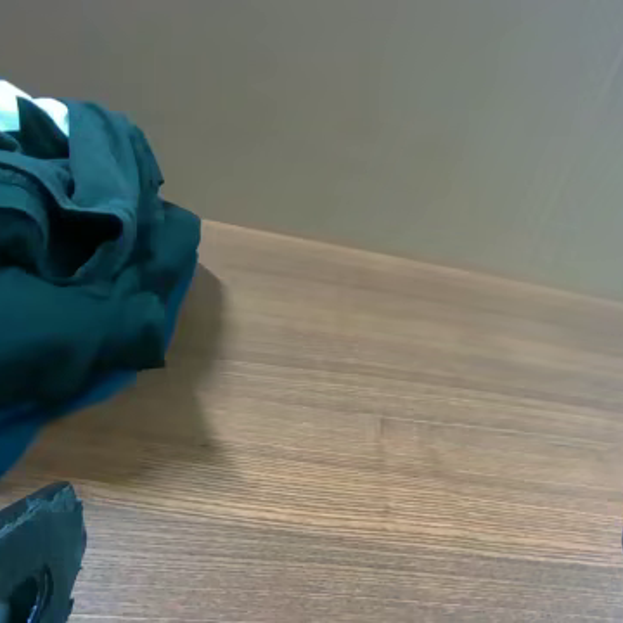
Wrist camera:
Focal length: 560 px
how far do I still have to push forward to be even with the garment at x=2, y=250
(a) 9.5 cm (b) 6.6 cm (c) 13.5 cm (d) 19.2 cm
(d) 19.2 cm
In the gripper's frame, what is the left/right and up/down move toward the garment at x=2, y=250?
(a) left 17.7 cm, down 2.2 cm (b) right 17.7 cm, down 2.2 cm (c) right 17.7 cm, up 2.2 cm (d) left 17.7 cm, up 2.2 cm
(a) left 17.7 cm, down 2.2 cm
